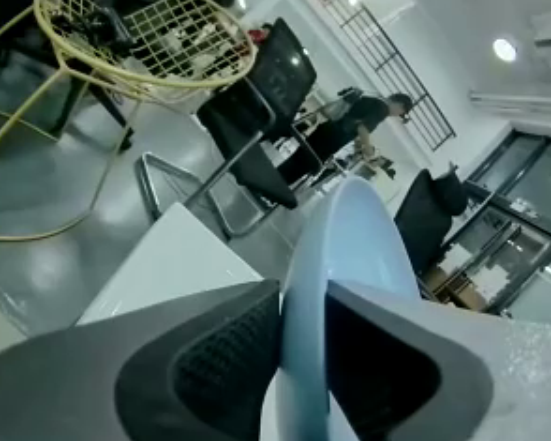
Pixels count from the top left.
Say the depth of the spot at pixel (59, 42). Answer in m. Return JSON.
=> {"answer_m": 0.35}
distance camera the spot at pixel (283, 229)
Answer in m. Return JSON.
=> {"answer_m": 2.40}
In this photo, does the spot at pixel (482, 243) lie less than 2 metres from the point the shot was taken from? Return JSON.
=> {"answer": false}
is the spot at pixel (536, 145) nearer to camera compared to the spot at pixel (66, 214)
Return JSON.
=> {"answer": false}
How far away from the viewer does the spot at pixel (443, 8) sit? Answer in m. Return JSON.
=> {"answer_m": 4.09}
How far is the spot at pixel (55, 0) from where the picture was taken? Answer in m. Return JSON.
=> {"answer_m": 0.41}
